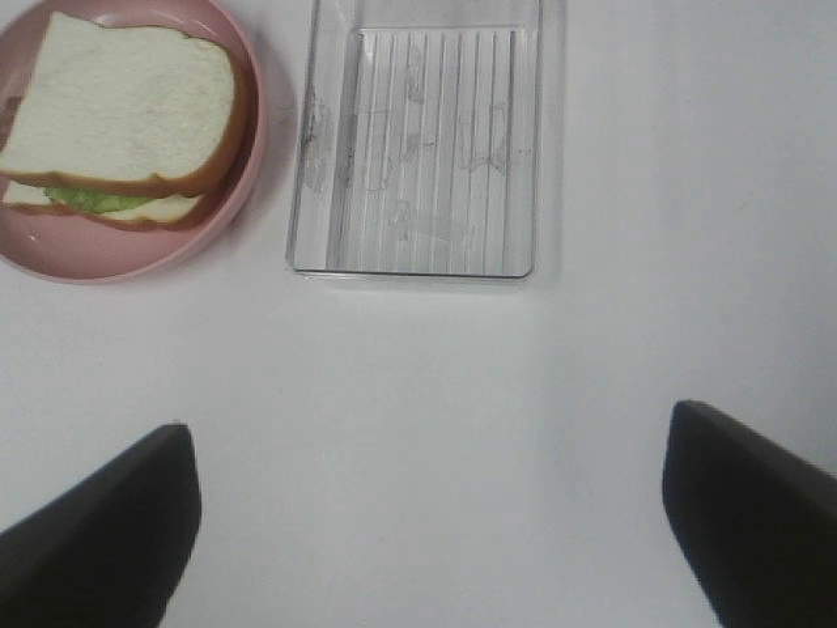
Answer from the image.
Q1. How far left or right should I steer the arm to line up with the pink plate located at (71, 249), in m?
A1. 0.212m left, approximately.

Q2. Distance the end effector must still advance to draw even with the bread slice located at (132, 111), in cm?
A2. Around 28.7cm forward.

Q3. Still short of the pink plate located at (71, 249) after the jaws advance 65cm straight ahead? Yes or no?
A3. No.

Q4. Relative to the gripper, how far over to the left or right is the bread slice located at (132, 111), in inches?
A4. Should be 6.1in left.

